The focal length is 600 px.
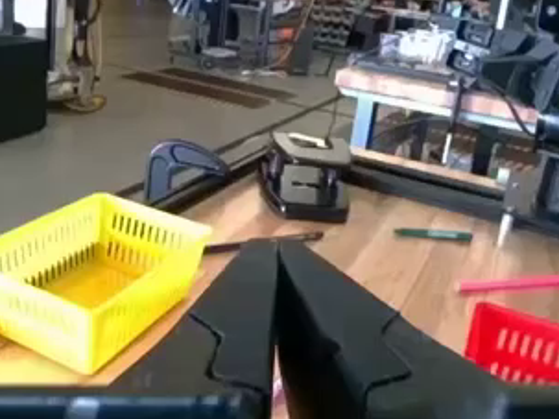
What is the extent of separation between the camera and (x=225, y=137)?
3994 mm

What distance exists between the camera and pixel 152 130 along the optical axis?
12.898 feet

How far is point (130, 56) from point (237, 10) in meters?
1.08

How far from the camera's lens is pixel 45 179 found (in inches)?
114.80

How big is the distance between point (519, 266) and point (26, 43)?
334.2cm

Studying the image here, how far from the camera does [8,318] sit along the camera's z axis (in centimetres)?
37.5

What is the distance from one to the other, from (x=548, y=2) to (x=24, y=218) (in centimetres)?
237.4

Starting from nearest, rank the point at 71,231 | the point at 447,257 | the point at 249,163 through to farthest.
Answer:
the point at 71,231 → the point at 447,257 → the point at 249,163

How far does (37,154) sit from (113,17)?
8.604ft

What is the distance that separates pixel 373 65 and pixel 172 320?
61.44 inches

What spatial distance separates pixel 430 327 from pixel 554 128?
311 millimetres

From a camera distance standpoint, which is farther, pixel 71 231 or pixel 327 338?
pixel 71 231

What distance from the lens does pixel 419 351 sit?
6.7 centimetres

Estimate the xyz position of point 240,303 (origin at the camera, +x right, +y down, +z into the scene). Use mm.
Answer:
(-5, 12, 78)

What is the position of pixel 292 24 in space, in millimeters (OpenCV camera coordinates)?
(108, -1657, 5290)

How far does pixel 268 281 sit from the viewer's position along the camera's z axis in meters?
0.09

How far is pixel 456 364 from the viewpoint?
65mm

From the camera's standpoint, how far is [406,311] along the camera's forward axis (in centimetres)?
51.0

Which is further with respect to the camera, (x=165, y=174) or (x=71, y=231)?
(x=165, y=174)

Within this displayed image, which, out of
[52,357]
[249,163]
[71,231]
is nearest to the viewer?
[52,357]

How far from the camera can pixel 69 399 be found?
34 millimetres

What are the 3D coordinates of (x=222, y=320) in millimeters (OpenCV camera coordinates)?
(-7, 13, 72)

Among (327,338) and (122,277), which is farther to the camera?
(122,277)
